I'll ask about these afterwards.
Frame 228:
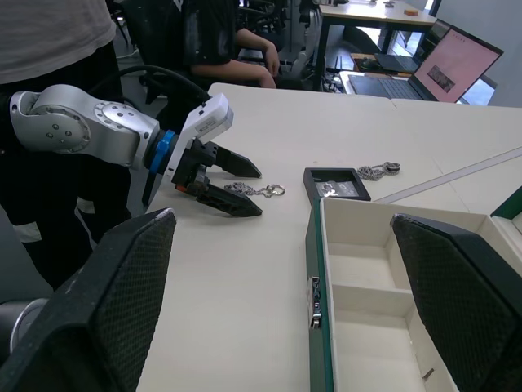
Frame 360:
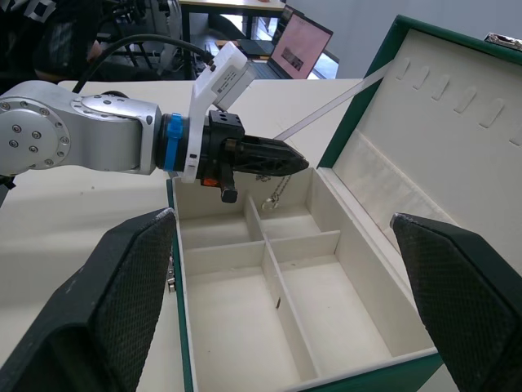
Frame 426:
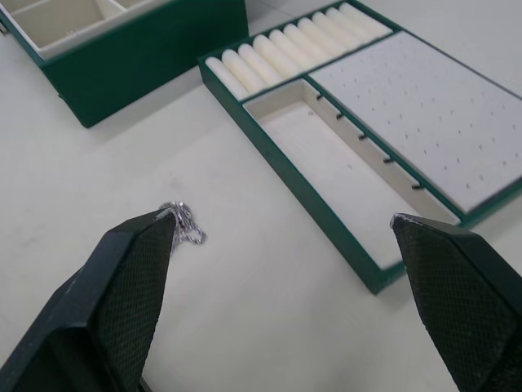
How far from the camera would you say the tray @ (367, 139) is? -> About 0.195 m.
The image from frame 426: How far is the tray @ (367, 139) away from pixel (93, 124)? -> About 0.203 m.
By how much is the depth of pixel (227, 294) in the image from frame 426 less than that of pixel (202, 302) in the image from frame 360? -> 0.109 m.
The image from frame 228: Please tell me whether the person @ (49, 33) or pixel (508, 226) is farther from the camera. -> The person @ (49, 33).
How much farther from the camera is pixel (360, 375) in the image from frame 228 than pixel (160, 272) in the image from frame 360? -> 0.143 m.
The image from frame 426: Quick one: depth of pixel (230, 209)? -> About 0.196 m.
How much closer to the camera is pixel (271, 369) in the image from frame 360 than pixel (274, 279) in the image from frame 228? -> 0.061 m.
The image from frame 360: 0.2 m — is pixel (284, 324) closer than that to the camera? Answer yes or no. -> No.
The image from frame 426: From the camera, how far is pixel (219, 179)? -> About 0.208 m.
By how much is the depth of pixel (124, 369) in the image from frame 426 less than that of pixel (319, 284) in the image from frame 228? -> 0.166 m.
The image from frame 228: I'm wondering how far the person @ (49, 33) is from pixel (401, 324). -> About 0.657 m.
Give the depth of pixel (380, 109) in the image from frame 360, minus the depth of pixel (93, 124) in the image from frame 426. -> 0.070 m.
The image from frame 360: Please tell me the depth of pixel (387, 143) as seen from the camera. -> About 0.302 m.
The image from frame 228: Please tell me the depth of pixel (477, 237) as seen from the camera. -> About 0.075 m.
